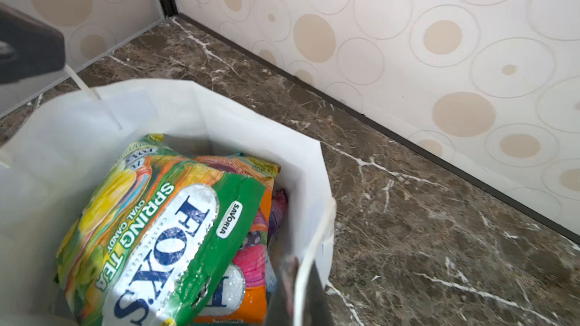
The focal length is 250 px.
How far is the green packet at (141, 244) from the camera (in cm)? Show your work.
True size ≈ 10.2 cm
Edges: (84, 209), (214, 290)
Size in the image = sqrt((214 - 84)^2 + (290 - 209)^2) = 153 px
Depth = focal length * true size / size in the image = 250 * 10.2 / 153 = 16.7 cm
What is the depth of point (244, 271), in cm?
17.5
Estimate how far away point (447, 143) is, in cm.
53.9
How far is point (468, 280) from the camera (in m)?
0.413
